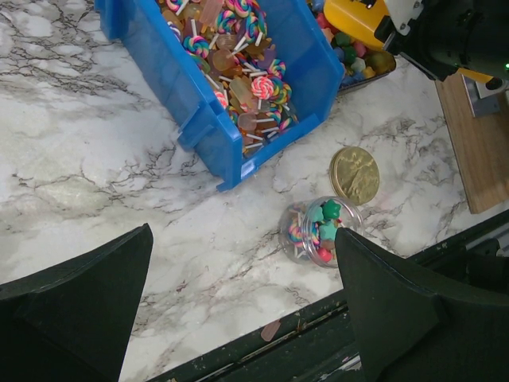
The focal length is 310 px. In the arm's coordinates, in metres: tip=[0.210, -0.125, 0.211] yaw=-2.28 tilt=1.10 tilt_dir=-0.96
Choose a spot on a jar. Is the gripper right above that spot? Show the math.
Jar: at (310, 223)
Where the gripper would land: (167, 242)
Offset right in the image ≈ 0.148 m
Offset up in the image ≈ 0.021 m
Image right, in the arm's axes = (cos(yaw), sin(yaw)) = (cos(-2.28), sin(-2.28)) = (-0.651, -0.759)
Image up, in the arm's axes = (-sin(yaw), cos(yaw)) = (0.759, -0.651)
Move = offset right × image right + offset up × image up = 0.148 × (-0.651, -0.759) + 0.021 × (0.759, -0.651) = (-0.080, -0.126) m
Target = tip + move = (0.210, -0.125) + (-0.080, -0.126) = (0.130, -0.251) m
Length of the move = √((-0.080)² + (-0.126)²) = 0.149 m
Lined up (within 0.02 m)? 0.149 ≥ 0.02, so no
